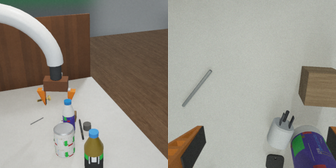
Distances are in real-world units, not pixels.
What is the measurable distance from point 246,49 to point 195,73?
7.7cm

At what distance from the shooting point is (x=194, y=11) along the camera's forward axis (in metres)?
0.18

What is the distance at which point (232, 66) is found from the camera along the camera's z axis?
0.19 meters

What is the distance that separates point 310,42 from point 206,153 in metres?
0.23

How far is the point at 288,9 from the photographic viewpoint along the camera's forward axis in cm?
16.4

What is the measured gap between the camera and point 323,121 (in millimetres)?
199

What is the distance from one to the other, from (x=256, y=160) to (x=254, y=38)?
189 mm

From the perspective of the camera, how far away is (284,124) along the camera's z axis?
189 mm

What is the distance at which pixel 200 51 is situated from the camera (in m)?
0.19

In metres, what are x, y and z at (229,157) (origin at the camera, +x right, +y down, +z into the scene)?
(-0.037, 0.119, 0.239)

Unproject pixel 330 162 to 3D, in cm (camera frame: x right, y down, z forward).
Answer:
(8.0, 8.0, 14.3)

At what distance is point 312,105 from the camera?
15.5 centimetres

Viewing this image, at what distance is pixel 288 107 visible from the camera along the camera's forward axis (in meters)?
0.20

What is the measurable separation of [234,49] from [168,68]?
0.10 m

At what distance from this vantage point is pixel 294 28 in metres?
0.17

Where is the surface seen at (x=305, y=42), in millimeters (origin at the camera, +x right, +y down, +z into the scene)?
(65, -50, 172)

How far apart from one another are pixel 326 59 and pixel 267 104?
9.6cm

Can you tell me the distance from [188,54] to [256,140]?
0.514 ft

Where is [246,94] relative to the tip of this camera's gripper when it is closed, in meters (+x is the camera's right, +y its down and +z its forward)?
(-0.018, -0.025, 0.091)

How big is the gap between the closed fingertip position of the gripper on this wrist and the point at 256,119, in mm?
102
